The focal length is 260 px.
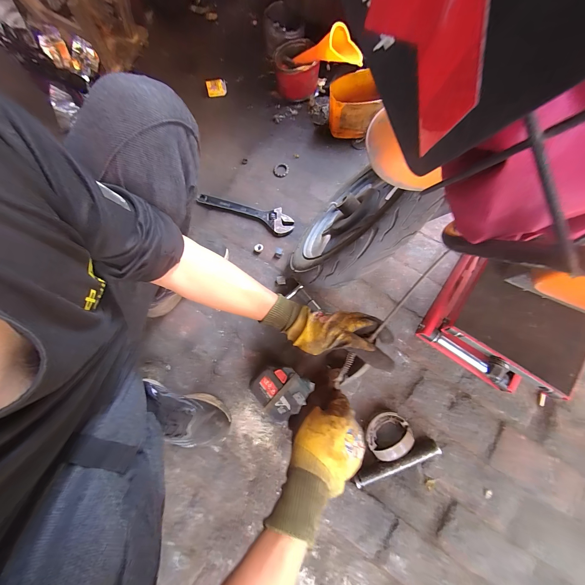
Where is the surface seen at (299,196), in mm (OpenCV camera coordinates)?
(19, -271, 737)

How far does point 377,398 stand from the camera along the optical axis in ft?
2.038

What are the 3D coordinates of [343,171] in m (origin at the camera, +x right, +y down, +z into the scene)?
(0.143, -0.340, 0.737)

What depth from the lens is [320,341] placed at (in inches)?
16.18

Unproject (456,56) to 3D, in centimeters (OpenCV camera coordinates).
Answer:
(7.2, -10.4, 11.6)

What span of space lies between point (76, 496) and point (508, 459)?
2.569ft

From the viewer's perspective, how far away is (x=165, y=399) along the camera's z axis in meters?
0.547

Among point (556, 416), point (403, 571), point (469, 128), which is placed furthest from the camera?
point (556, 416)

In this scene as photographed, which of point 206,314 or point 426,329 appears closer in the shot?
point 426,329

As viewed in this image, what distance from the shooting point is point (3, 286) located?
175 mm

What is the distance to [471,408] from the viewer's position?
1.986ft

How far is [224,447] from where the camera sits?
598mm

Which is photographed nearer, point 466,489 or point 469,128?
point 469,128

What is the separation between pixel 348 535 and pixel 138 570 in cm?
47.8

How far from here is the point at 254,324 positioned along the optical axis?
66.7 centimetres

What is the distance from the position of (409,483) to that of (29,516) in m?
0.643

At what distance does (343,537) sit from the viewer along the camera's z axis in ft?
1.827

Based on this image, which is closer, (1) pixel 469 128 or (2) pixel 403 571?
(1) pixel 469 128

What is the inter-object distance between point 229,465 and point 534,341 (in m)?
0.669

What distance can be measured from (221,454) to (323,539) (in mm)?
280

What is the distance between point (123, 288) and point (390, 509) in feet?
2.242

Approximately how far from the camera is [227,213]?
74.1 centimetres

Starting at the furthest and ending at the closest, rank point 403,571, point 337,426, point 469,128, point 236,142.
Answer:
point 236,142 > point 403,571 > point 337,426 > point 469,128
